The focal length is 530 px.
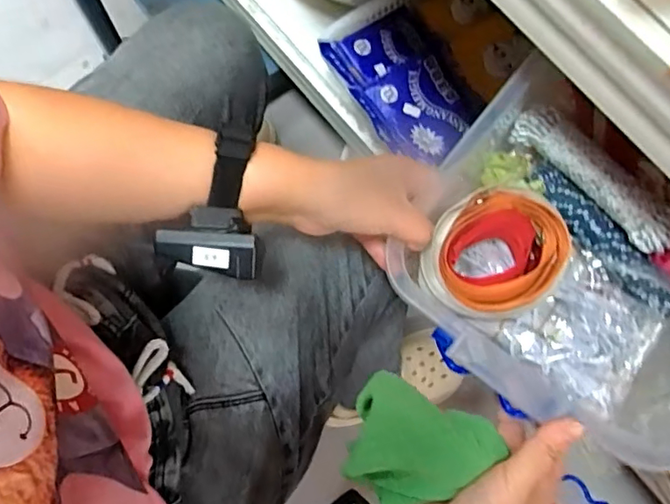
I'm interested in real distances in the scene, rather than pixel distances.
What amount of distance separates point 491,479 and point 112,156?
321 mm

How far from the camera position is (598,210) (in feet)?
1.48

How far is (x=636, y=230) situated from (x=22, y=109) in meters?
0.45

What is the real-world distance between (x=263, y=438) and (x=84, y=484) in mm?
194

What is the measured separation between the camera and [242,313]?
43.8 centimetres

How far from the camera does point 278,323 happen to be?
432 millimetres

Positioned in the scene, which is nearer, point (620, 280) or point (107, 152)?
point (107, 152)

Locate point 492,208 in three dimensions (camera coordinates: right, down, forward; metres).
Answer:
(0.123, -0.034, 0.420)

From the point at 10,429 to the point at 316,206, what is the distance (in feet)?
0.75

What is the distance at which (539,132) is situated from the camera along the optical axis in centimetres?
46.6

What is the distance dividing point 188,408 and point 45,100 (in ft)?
0.76

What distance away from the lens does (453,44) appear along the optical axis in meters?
0.72

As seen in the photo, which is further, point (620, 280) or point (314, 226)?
point (620, 280)

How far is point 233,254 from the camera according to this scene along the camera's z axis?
34.7 cm

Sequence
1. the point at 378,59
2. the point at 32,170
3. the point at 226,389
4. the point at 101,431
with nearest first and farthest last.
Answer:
the point at 101,431
the point at 32,170
the point at 226,389
the point at 378,59

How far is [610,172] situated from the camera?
440 millimetres

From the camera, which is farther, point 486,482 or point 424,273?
point 424,273

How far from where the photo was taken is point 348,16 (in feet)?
2.33

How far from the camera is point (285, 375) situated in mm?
427

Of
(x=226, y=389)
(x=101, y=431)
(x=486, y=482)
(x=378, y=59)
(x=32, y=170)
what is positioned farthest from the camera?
(x=378, y=59)

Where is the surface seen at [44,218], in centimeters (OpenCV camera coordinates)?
(-18.6, -2.1, 33.6)

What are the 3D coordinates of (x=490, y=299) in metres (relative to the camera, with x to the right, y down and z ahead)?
(0.120, 0.037, 0.418)

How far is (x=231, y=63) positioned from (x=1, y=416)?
37.2 centimetres
